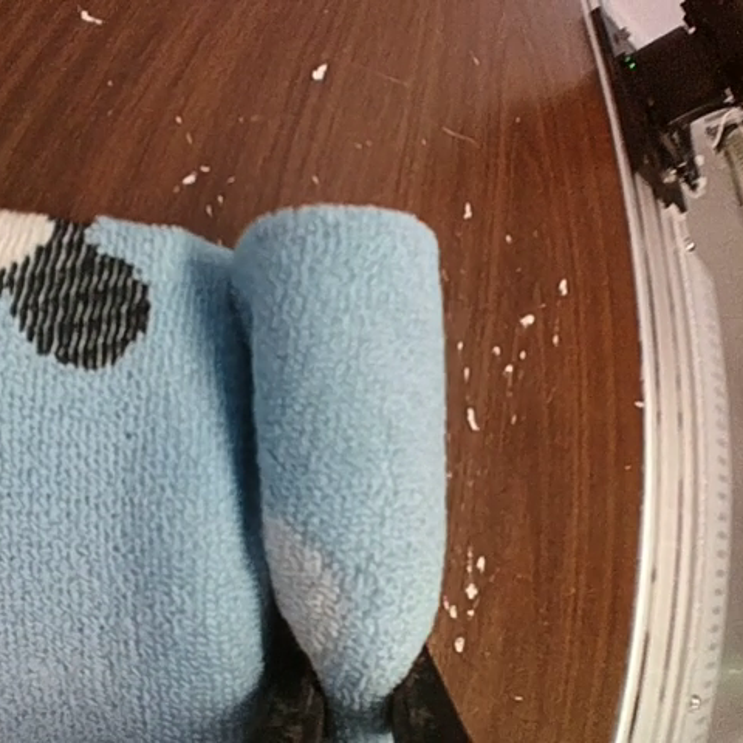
Input: Estimate how far the blue towel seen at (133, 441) sits to the left or right of the gripper tips. Report lengths in inches. Digits only. Count right as positive.
Output: -1.3
Input: How far away from the viewer does the blue towel sit (inches)? Digits only.
Output: 2.9
Input: Relative to the claw's center line in the wrist camera, how far up or down is the blue towel (inches)? Digits only. Use signs: + is up.
Output: +1.9
